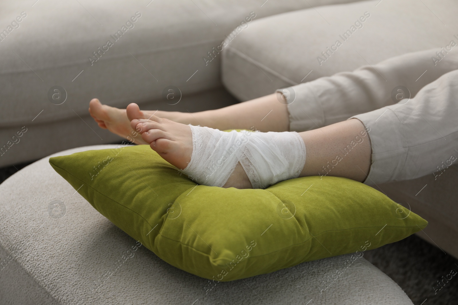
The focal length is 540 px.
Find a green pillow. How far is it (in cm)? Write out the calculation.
Pixel: (233, 213)
Edge pixels: (57, 172), (423, 227)
Size in the image = √((423 − 57)² + (227 − 172)²) = 370 px
Physical size ≈ 52.0 cm
Depth = focal length × physical size ÷ size in the image = 540 × 52.0 ÷ 370 = 75.9 cm
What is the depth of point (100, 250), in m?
0.793
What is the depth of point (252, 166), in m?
0.846
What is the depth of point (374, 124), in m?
0.909
